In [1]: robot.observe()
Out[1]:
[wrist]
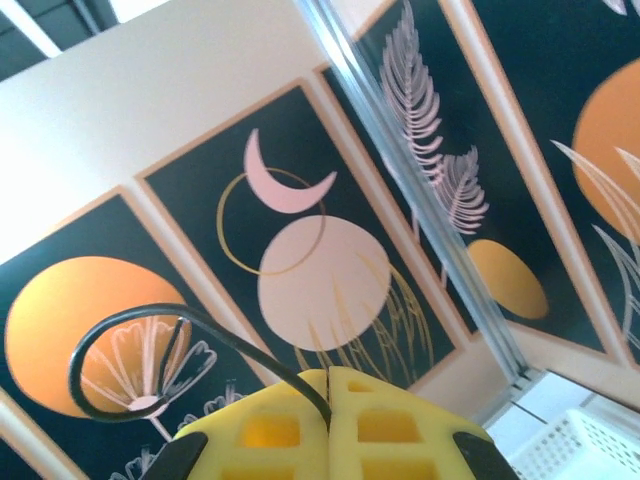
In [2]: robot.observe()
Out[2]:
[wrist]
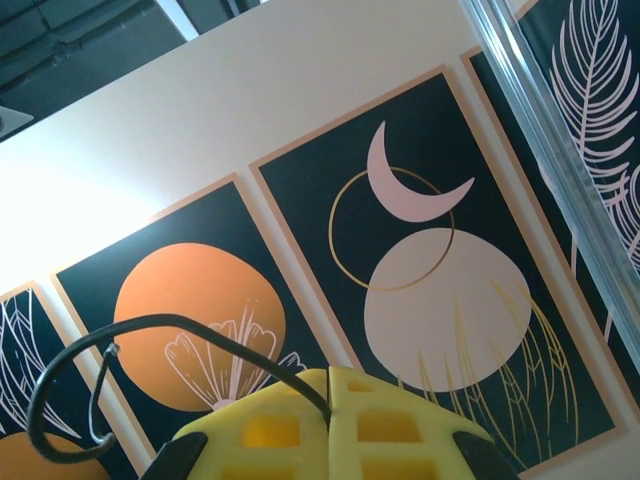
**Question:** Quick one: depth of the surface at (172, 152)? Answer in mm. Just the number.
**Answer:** 582

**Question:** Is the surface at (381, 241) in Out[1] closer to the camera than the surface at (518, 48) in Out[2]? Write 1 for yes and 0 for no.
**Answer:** 0

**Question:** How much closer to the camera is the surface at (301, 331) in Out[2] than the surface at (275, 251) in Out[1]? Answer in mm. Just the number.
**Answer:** 94

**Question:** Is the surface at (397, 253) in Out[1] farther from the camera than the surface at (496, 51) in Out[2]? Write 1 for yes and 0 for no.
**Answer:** 1

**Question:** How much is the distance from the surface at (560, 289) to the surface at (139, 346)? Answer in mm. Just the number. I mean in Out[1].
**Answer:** 673

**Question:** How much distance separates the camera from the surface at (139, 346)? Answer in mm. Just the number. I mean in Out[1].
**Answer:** 641

